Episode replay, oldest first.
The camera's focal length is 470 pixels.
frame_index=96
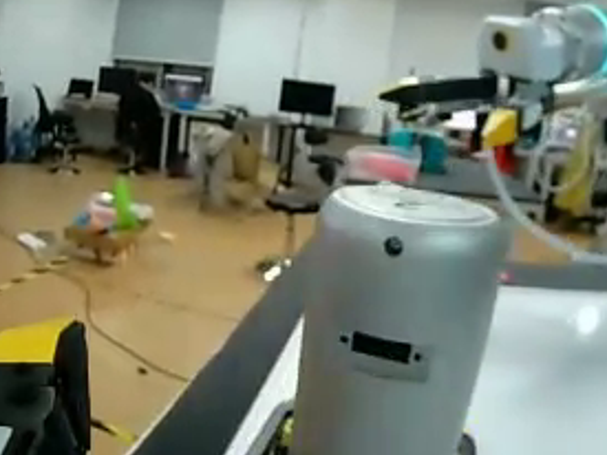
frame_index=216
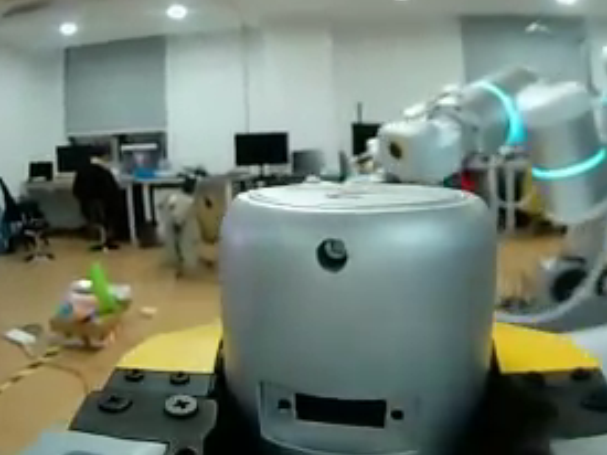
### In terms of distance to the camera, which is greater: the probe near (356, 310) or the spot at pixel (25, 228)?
the spot at pixel (25, 228)

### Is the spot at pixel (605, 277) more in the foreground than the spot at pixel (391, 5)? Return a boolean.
true

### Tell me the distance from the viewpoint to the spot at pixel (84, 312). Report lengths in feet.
7.7 ft

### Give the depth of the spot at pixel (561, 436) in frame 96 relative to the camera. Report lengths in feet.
1.0 ft

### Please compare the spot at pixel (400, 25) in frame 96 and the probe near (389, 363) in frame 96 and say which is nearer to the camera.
the probe near (389, 363) in frame 96

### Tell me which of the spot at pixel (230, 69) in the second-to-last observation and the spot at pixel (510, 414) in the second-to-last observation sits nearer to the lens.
the spot at pixel (510, 414) in the second-to-last observation

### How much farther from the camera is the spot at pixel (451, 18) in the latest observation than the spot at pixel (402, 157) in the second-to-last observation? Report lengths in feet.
9.9 ft

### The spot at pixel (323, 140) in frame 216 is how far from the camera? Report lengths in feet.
16.0 ft

